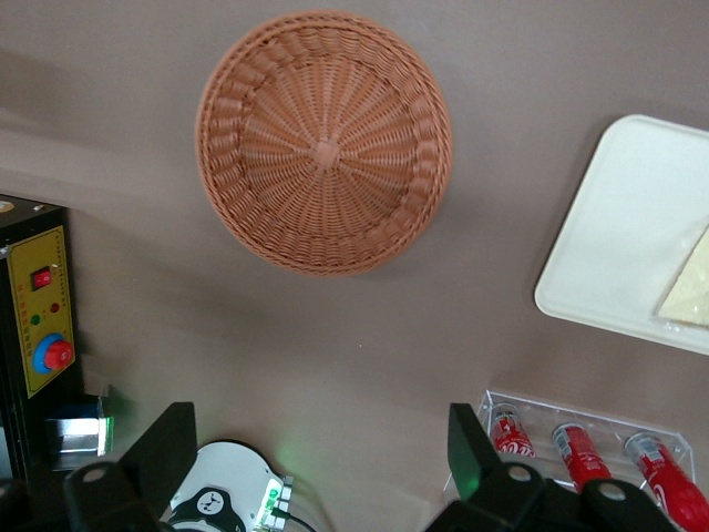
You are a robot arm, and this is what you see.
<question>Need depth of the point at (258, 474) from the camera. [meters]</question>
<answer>Roughly 0.71 meters.</answer>
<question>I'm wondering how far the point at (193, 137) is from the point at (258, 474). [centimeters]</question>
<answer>Around 54 centimeters.</answer>
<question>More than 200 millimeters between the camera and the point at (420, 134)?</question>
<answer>Yes</answer>
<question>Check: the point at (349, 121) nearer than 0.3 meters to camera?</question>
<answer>No</answer>
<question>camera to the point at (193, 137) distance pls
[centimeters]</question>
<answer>Estimated at 55 centimeters.</answer>
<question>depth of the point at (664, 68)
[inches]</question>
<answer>It's about 19 inches away.</answer>
